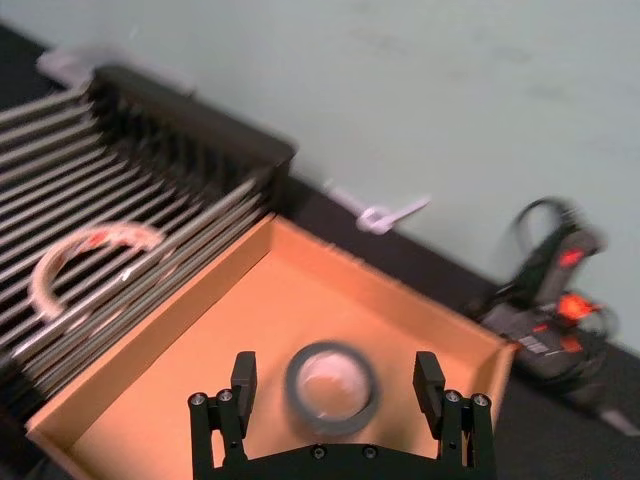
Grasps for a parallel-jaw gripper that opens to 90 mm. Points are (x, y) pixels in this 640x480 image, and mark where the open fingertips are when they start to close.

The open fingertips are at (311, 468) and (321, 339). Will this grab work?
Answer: Yes

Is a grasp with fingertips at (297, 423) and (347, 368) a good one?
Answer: No

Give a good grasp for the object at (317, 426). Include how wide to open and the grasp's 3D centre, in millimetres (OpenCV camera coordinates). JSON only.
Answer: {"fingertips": [[269, 375], [388, 421]], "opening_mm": 80, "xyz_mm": [3, 97, 250]}

